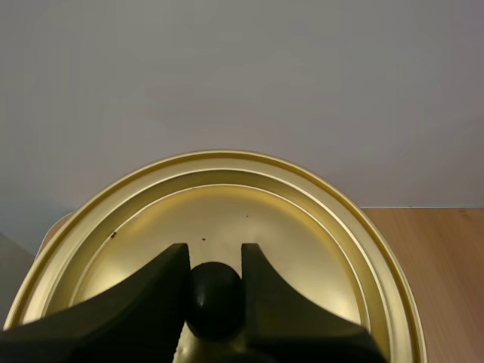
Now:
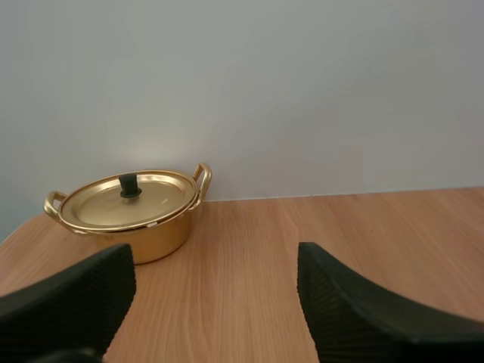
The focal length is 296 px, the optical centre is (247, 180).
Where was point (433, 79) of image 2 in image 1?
out of view
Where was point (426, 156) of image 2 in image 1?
out of view
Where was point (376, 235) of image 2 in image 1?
out of view
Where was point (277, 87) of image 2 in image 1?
[449, 96]
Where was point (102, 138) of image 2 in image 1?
[150, 144]
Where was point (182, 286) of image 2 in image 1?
out of view
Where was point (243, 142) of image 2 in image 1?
[359, 157]
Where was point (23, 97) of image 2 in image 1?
[11, 86]
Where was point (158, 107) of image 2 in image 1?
[247, 111]
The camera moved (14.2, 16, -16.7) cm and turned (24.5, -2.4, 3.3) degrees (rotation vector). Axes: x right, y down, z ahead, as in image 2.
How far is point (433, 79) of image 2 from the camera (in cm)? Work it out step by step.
Match in image 1: out of view, so can't triangulate
Estimated depth ≈ 42.6 cm
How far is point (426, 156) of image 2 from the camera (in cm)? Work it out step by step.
Match in image 1: out of view, so can't triangulate
Estimated depth ≈ 48.7 cm
